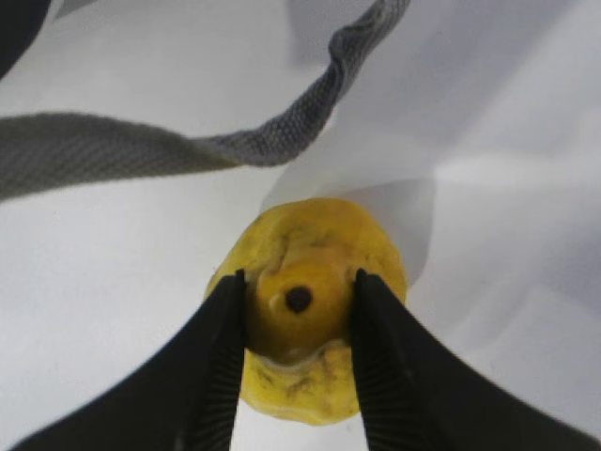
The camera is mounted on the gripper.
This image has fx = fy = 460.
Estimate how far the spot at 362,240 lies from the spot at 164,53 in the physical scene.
0.12 m
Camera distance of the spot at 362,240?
0.13 m
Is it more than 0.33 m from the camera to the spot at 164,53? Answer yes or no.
no
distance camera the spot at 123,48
0.19 m
